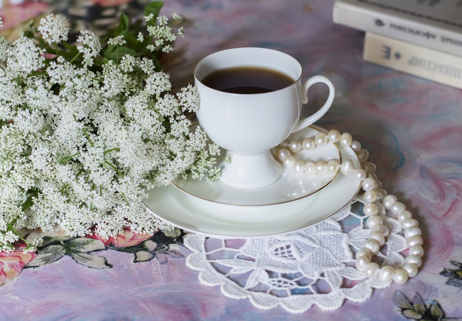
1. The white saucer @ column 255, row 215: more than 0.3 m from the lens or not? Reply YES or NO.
YES
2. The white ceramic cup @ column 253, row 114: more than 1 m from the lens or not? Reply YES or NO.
NO
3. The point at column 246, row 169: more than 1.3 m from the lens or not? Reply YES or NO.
NO
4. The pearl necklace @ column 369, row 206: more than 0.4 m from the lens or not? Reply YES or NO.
YES
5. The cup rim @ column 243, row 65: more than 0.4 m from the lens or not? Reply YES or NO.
YES
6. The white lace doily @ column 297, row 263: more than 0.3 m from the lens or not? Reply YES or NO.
YES
